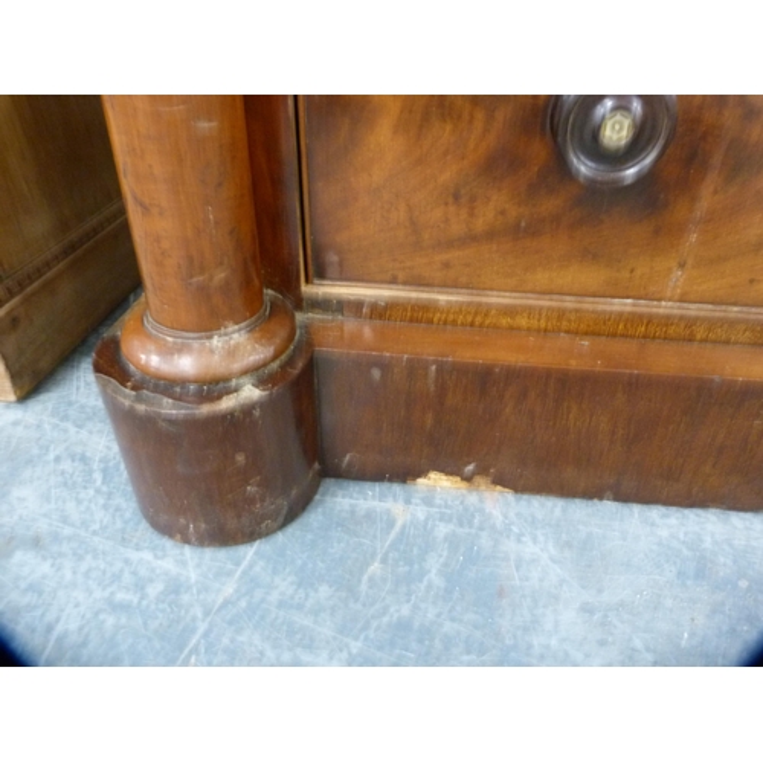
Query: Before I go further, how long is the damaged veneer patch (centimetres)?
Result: 6.0
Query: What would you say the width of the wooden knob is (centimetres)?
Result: 5.4
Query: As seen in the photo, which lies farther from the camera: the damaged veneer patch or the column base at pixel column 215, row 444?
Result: damaged veneer patch
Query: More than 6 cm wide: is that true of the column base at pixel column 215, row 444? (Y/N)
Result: Y
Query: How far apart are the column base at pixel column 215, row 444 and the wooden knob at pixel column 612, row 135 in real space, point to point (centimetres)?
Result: 24.0
